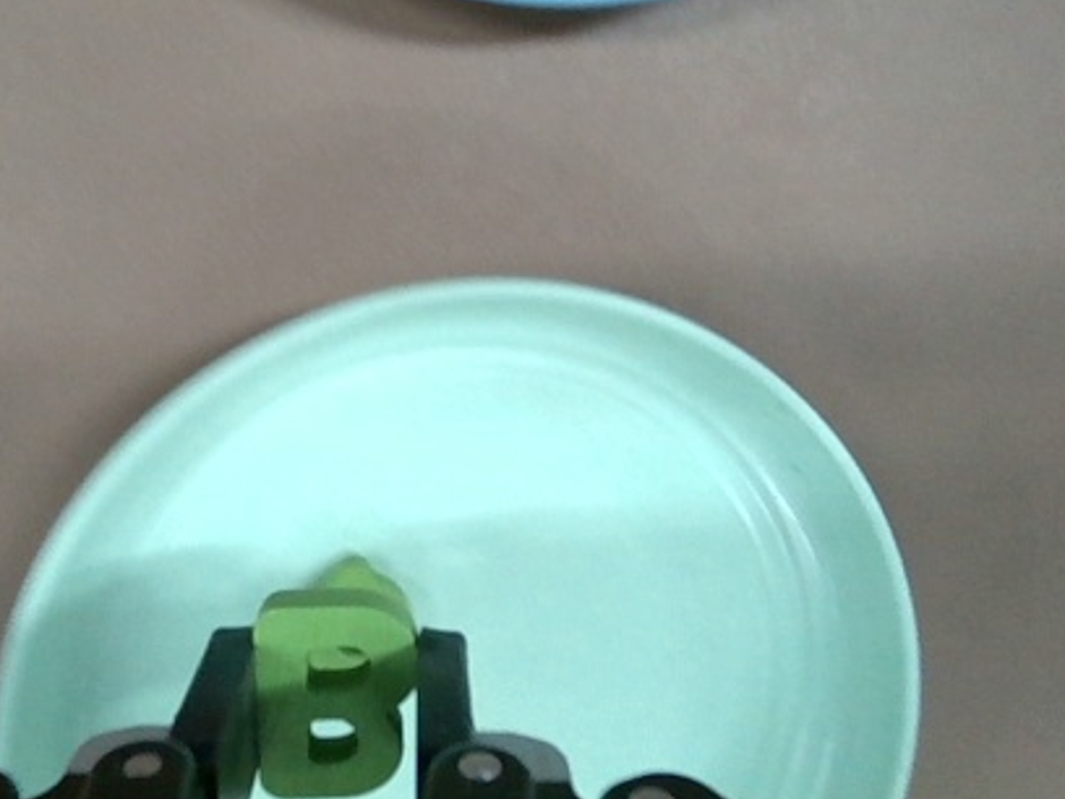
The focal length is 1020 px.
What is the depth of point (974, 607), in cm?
25.3
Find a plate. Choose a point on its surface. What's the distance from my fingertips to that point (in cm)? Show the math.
Where the fingertips would meet: at (336, 720), depth ≈ 16.4 cm
Plate: at (586, 484), depth ≈ 22.5 cm
Forward = object depth - fingertip depth = 22.5 - 16.4 = 6.1 cm
Right of the fingertips ≈ 5.2 cm
Down from the fingertips ≈ -3.0 cm
Distance = sqrt(forward^2 + right^2 + down^2) = sqrt(6.1^2 + 5.2^2 + (-3.0)^2) = 8.6 cm
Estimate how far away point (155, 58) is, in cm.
20.6
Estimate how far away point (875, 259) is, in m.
0.237
